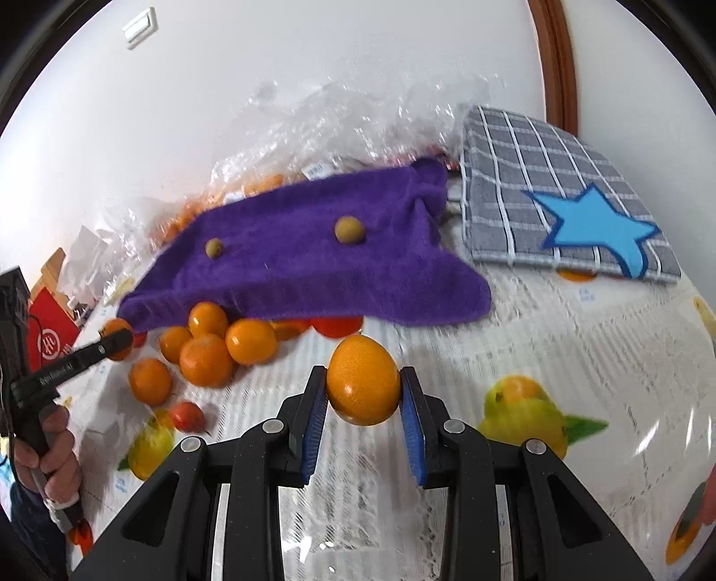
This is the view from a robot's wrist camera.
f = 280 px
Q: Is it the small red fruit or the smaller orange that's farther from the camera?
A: the small red fruit
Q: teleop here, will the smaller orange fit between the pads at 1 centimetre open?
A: no
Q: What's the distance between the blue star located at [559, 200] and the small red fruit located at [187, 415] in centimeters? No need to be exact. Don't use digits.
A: thirty-seven centimetres
